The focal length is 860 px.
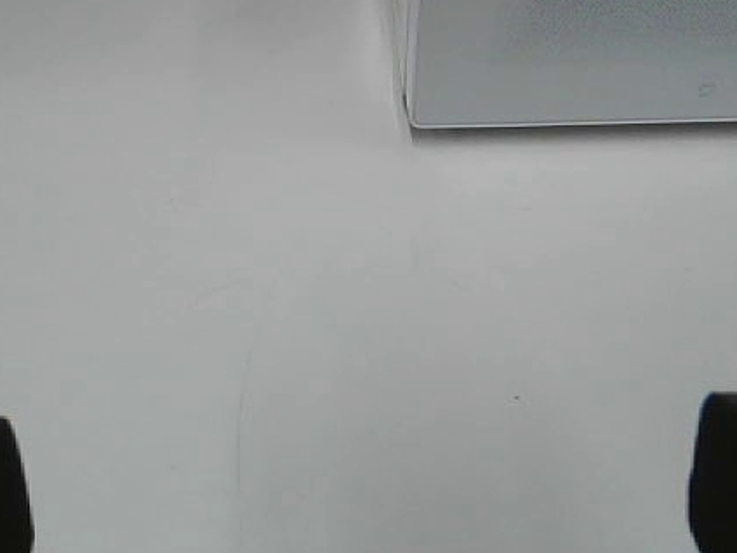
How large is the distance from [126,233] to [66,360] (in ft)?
0.294

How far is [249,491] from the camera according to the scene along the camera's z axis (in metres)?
0.386

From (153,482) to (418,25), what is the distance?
10.89 inches

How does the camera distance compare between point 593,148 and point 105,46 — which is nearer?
point 593,148

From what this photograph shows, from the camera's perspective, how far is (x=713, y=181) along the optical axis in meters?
0.521

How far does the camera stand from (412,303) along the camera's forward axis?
1.503 feet

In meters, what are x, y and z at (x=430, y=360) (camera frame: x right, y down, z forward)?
(0.031, 0.043, 0.434)

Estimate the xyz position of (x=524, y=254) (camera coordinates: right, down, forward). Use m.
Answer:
(0.087, -0.012, 0.482)

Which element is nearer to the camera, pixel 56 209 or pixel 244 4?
pixel 56 209

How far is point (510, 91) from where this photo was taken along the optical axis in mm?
513

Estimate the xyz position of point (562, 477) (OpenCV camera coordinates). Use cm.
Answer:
(8.9, 9.2, 39.3)

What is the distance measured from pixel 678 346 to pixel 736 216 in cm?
10.7

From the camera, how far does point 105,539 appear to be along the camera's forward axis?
371mm

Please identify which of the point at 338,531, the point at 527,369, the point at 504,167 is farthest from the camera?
the point at 504,167

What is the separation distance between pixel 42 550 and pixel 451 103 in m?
0.324

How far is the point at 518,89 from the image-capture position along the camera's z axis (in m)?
0.513

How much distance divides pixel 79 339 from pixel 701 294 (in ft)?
1.079

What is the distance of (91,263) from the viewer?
18.70 inches

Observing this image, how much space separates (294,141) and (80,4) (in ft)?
0.741

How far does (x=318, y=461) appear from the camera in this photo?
396 millimetres

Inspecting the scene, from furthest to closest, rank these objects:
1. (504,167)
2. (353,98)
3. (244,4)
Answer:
1. (244,4)
2. (353,98)
3. (504,167)

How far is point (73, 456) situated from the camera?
0.397m
